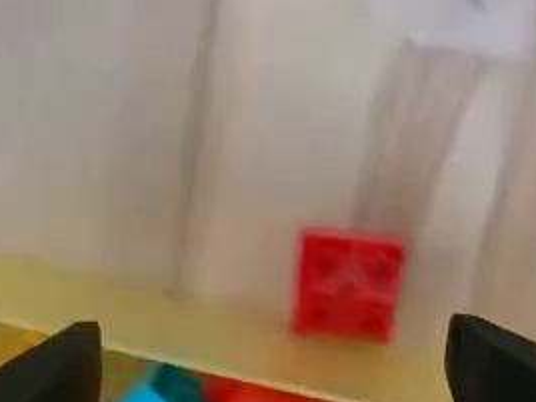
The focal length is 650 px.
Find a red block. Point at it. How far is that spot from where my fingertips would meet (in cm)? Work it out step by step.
Where the fingertips would meet: pixel (275, 346), depth ≈ 11.0 cm
Red block: pixel (349, 285), depth ≈ 20.7 cm
Ahead = object depth − fingertip depth = 20.7 − 11.0 = 9.7 cm
Right of the fingertips ≈ 3.2 cm
Down from the fingertips ≈ -0.2 cm
Distance = √(ahead² + right² + down²) = √(9.7² + 3.2² + (-0.2)²) = 10.2 cm
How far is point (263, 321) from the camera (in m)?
0.223
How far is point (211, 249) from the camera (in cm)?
22.1
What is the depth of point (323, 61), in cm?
20.5
